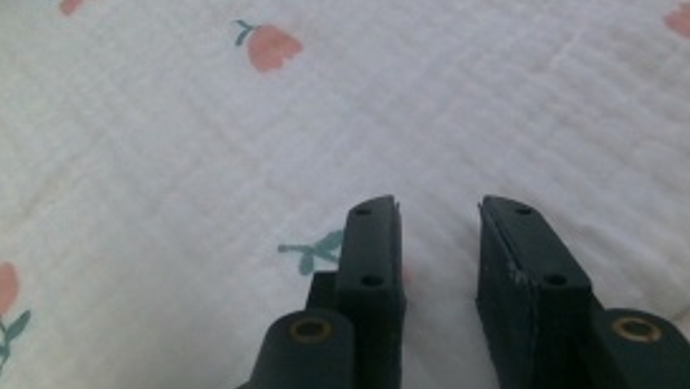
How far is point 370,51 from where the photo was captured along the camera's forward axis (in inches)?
5.50

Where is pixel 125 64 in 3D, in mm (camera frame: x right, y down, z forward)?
(-66, -39, 173)

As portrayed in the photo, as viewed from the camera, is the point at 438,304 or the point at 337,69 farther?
the point at 337,69

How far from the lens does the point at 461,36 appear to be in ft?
0.459

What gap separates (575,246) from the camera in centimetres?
10.5

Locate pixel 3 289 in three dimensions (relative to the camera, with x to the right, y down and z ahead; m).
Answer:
(-0.079, 0.022, 0.134)

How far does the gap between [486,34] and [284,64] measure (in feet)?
0.177

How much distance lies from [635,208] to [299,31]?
10.1cm

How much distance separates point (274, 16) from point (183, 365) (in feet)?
0.345

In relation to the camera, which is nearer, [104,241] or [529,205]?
[529,205]

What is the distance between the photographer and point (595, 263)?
0.102 m

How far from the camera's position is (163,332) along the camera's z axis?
11.0 cm

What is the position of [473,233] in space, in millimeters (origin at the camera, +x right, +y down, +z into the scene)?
(23, 7, 98)

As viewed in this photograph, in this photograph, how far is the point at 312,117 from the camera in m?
0.133

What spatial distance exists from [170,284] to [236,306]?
19 millimetres

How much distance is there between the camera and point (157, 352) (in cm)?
10.7

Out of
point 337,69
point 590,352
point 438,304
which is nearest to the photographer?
point 590,352

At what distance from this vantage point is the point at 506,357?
3.02 inches

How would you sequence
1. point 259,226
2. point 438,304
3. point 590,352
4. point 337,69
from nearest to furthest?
point 590,352, point 438,304, point 259,226, point 337,69

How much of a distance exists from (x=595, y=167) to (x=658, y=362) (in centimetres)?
6.1

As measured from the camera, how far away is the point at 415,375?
0.089m

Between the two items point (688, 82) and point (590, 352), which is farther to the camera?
point (688, 82)

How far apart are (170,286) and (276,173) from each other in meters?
0.033
